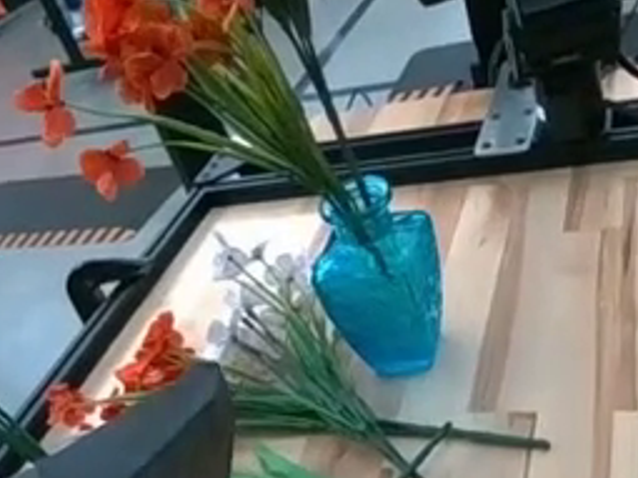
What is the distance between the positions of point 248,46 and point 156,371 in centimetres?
26.7

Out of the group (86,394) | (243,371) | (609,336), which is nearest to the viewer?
(609,336)

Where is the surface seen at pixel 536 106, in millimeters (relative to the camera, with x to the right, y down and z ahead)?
(200, -122, 735)

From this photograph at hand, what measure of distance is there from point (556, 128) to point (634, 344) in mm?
242

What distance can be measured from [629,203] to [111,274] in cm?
44.4

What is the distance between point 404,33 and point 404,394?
310.5 centimetres

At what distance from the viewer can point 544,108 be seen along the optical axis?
0.679m

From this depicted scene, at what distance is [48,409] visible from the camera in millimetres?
596

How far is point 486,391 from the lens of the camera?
1.644 ft

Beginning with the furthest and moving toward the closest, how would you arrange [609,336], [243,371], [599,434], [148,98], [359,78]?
[359,78] → [243,371] → [609,336] → [599,434] → [148,98]

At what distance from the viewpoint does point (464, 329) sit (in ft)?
1.825

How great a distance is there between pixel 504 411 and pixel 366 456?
0.088 metres

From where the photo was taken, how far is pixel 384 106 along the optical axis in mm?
883

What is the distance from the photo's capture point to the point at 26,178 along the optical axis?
11.516 feet

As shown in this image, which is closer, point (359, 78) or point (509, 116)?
point (509, 116)

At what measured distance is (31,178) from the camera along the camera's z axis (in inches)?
137.39

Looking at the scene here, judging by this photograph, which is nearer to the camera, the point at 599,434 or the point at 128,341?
the point at 599,434

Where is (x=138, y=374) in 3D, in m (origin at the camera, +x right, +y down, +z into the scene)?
(-0.127, 0.096, 0.582)

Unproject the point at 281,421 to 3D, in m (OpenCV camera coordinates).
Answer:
(-0.023, 0.118, 0.524)

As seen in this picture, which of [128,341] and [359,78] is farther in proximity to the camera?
[359,78]

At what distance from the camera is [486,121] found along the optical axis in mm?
741

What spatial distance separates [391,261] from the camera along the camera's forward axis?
0.500 metres

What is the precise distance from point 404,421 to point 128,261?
333 mm
